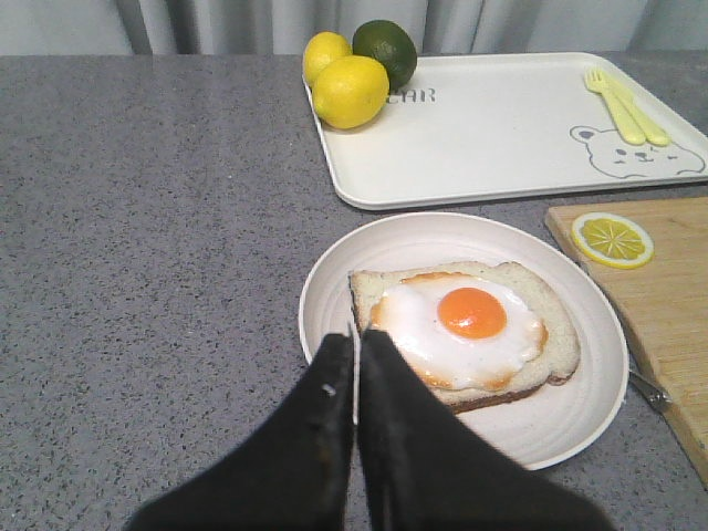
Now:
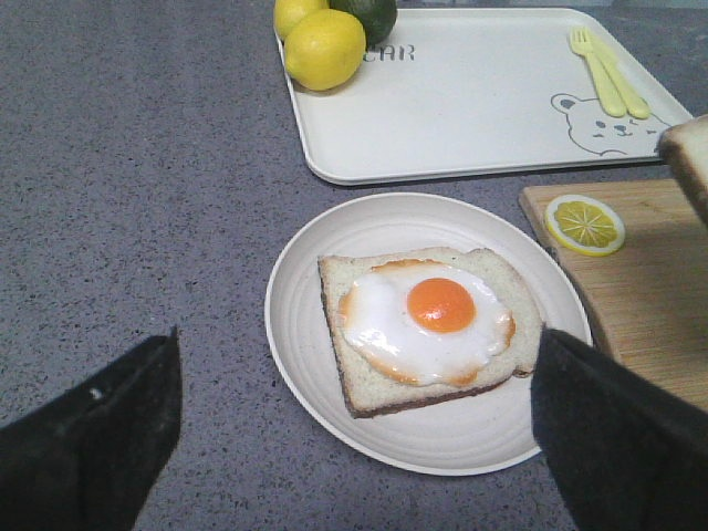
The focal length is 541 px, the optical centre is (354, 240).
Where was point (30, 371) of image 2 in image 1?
[73, 381]
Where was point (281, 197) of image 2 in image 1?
[311, 222]
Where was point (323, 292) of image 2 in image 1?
[354, 304]
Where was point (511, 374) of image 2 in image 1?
[546, 380]
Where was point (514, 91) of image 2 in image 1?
[533, 125]
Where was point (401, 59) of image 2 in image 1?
[422, 100]
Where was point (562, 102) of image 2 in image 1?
[581, 133]
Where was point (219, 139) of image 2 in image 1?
[252, 173]
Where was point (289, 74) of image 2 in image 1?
[317, 115]
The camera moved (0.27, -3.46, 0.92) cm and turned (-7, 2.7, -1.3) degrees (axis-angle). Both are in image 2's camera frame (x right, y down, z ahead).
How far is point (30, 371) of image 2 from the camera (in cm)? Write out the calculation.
Match in image 1: (73, 381)
Lens distortion: small
Without the rotation = (73, 381) rotated by (7, -2.7, 1.3) degrees = (44, 308)
Disparity in y = 308 - 371 = -63 px
Pixels from centre = 308 - 240 = 68 px
Depth = (focal length * move down - pixels from centre * move ahead) / disparity = (541 * (-3.46) - 68 * 0.92) / (-63) = (-1871.86 - 62.56) / (-63) = -1934.42 / (-63) = 30.7 cm
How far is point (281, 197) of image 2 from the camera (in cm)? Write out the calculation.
Match in image 1: (311, 222)
Lens distortion: small
Without the rotation = (311, 222) rotated by (7, -2.7, 1.3) degrees = (286, 154)
Disparity in y = 154 - 197 = -43 px
Pixels from centre = 154 - 240 = -86 px
Depth = (focal length * move down - pixels from centre * move ahead) / disparity = (541 * (-3.46) - (-86) * 0.92) / (-43) = (-1871.86 - (-79.12)) / (-43) = -1792.74 / (-43) = 41.7 cm
